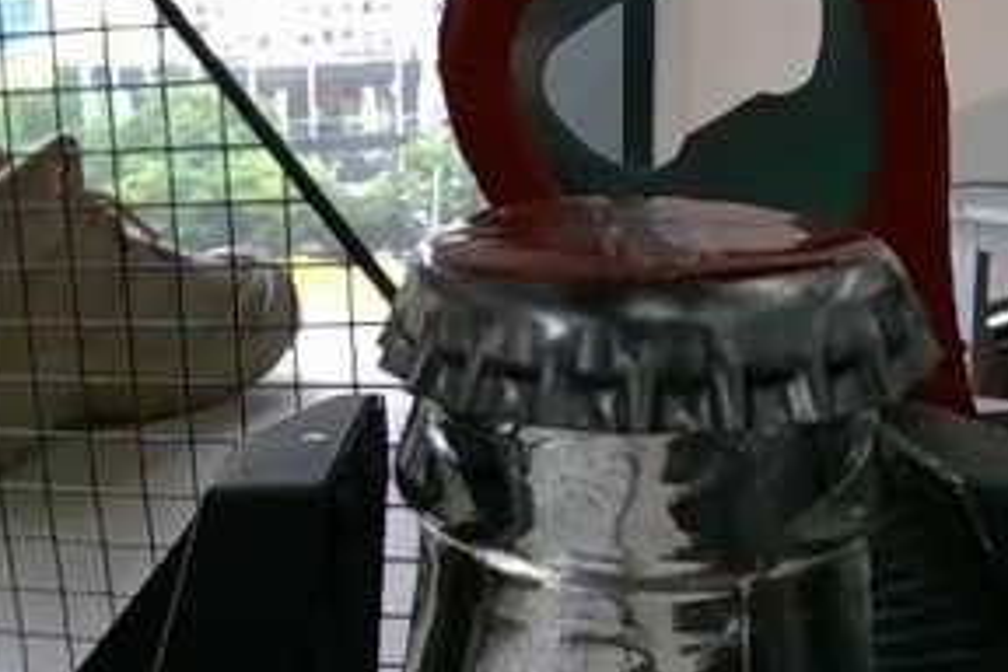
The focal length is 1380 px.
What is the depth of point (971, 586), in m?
0.074
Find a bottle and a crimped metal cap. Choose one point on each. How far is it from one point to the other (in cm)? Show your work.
Bottle: pixel (589, 530), depth: about 7.7 cm
Crimped metal cap: pixel (558, 313), depth: about 7.4 cm
Gap in the image plane: about 1.2 cm
Depth gap = 7.7 - 7.4 = 0.3 cm
Total distance = sqrt(gap in the image plane^2 + depth gap^2) = sqrt(1.2^2 + 0.3^2) = 1.2 cm
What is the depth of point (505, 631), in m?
0.080
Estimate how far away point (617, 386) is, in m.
0.073
